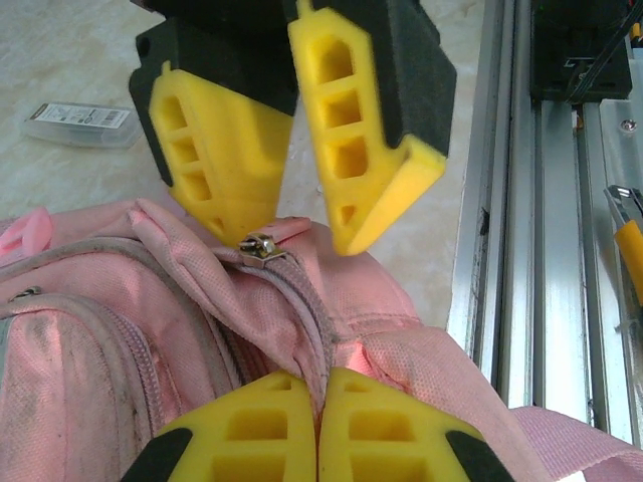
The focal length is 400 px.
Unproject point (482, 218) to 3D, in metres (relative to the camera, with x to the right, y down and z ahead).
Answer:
(0.120, -0.019, 0.281)

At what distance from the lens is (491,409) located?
9.0 centimetres

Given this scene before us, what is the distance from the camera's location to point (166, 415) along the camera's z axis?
0.339 ft

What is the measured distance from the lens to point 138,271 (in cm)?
11.9

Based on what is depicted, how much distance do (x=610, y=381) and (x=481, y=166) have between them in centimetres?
16.5

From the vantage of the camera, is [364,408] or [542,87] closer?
[364,408]

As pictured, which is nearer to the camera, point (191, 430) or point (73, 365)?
point (191, 430)

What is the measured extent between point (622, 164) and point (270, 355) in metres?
0.309

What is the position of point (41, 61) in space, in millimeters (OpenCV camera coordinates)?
(-336, -225, 481)

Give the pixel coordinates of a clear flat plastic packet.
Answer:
(81, 123)

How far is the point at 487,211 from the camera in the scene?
0.930ft

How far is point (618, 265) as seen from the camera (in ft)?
0.783

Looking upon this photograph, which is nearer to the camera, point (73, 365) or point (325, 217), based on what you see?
point (73, 365)

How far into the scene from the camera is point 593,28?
0.326 metres

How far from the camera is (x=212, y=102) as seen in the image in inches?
4.95

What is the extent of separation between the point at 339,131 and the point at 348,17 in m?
0.025

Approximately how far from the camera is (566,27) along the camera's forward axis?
33.5 cm

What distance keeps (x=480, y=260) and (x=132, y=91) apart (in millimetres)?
223
